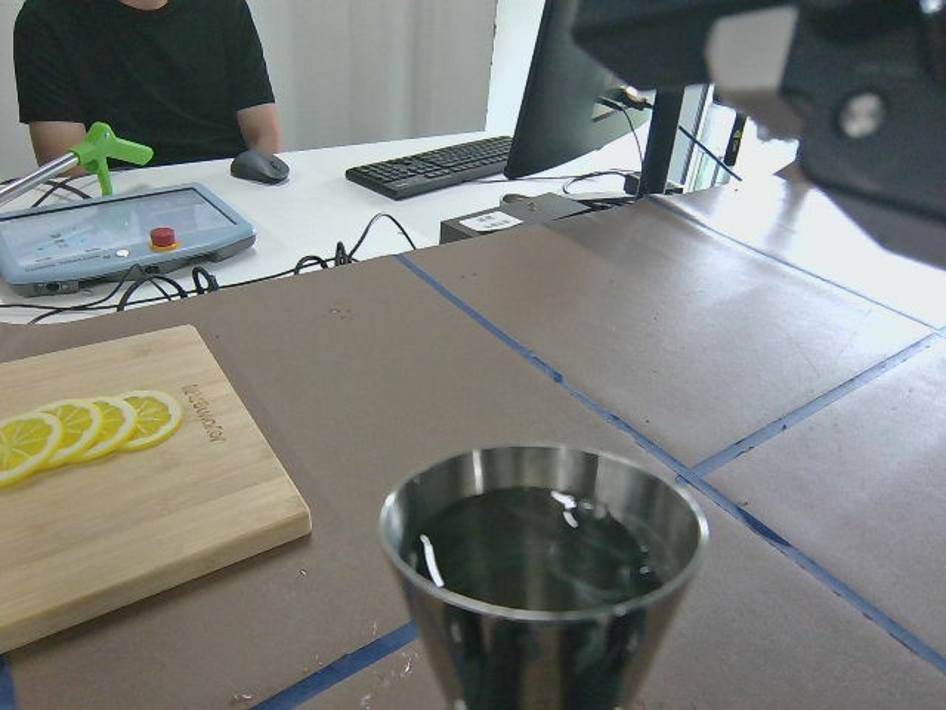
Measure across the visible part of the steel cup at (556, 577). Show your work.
Physical size: about 4.8 cm
Endpoints: (395, 577), (692, 577)
Apparent size = 692 - 395 = 297 px
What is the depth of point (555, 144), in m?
0.91
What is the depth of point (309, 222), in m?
1.04
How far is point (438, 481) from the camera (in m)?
0.14
